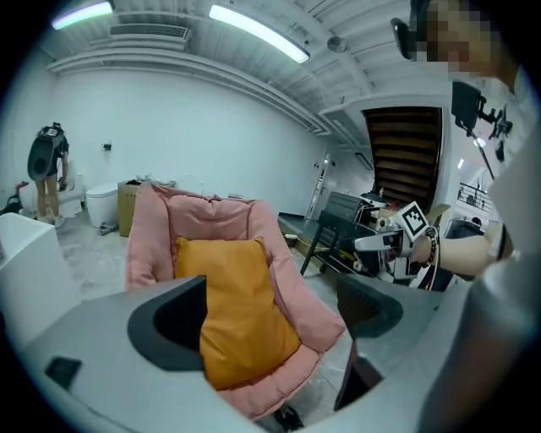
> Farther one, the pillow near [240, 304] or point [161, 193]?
Point [161, 193] is more distant.
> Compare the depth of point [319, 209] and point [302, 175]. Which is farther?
Point [319, 209] lies farther out.
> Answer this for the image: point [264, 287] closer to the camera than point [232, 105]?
yep
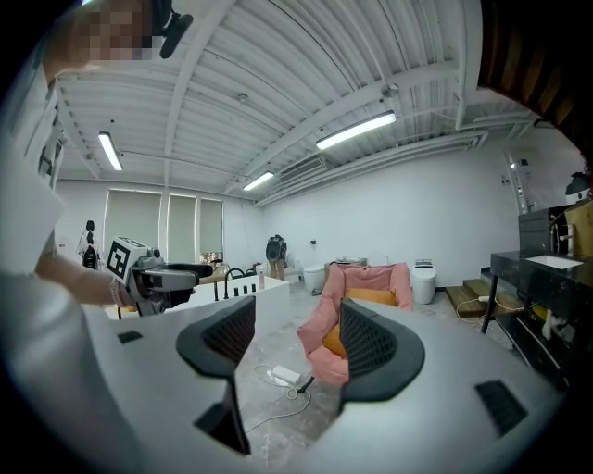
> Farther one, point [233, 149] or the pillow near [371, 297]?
Point [233, 149] is more distant.
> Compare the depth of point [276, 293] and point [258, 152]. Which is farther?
Point [258, 152] lies farther out.
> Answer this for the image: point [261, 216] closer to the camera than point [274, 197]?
nope
